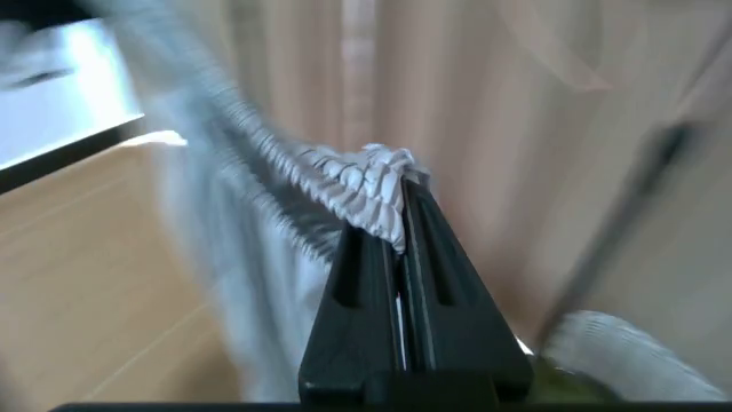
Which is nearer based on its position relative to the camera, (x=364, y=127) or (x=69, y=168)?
(x=364, y=127)

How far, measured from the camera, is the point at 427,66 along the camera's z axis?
0.685 m

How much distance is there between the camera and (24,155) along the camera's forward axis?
1.504 m

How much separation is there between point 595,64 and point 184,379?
1.116 m

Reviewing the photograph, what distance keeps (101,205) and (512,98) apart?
148.3 centimetres

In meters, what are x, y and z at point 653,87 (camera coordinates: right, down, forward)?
(0.427, -0.173, 0.534)

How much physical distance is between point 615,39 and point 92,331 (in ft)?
4.538

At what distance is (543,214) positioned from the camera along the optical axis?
2.486 feet

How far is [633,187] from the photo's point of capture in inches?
25.06

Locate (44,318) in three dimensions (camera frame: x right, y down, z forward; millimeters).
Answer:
(-934, 332, 1081)

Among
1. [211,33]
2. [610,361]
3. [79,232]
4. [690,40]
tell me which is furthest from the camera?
[79,232]

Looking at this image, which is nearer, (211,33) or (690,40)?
(690,40)

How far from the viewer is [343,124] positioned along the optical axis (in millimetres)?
874

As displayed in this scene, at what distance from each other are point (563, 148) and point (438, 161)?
0.783 feet

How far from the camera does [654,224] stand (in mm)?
656

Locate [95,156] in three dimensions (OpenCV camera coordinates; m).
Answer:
(-1.174, -0.220, 1.625)

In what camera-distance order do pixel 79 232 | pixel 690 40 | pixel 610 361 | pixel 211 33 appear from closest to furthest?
1. pixel 690 40
2. pixel 610 361
3. pixel 211 33
4. pixel 79 232

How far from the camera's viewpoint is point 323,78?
31.99 inches

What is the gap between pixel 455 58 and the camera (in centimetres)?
64.3

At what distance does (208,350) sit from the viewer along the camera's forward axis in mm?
1005

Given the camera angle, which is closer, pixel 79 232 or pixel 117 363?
pixel 117 363

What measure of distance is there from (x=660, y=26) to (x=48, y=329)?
153.9cm

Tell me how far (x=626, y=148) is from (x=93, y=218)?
63.88 inches
